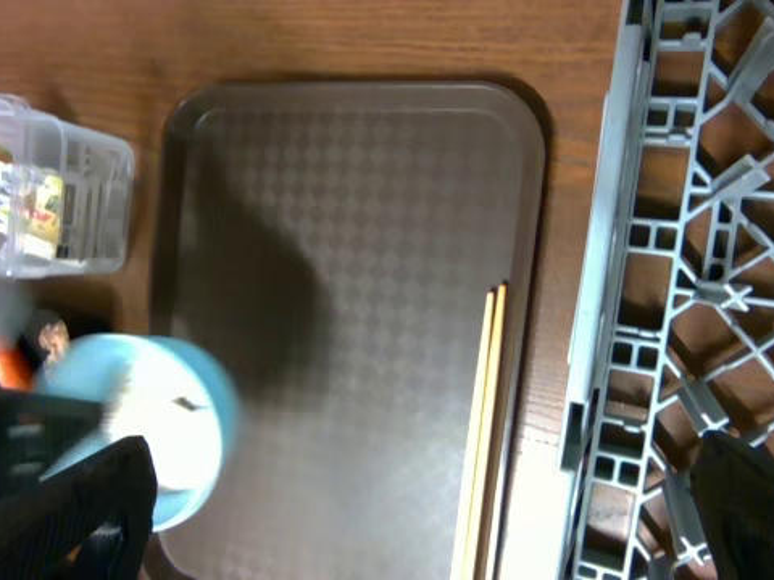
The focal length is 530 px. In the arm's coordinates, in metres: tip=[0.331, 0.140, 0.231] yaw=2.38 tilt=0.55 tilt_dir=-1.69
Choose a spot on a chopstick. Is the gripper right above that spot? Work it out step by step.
Chopstick: pixel (470, 532)
Spot straight below the gripper: (564, 347)
Error right in the picture: about -0.060 m
Error up in the picture: about -0.123 m
Picture right, in the arm's axes = (cos(yaw), sin(yaw)) = (cos(2.38), sin(2.38)) = (-0.724, 0.690)
Picture up, in the arm's axes = (-sin(yaw), cos(yaw)) = (-0.690, -0.724)
Move = error right * picture right + error up * picture up = -0.060 * (-0.724, 0.690) + (-0.123) * (-0.690, -0.724) = (0.128, 0.048) m
Goal = tip + move = (0.331, 0.140) + (0.128, 0.048) = (0.459, 0.188) m
Distance to move = sqrt(0.128^2 + 0.048^2) = 0.137 m
Lined up (within 0.02 m)? 0.137 >= 0.02, so no
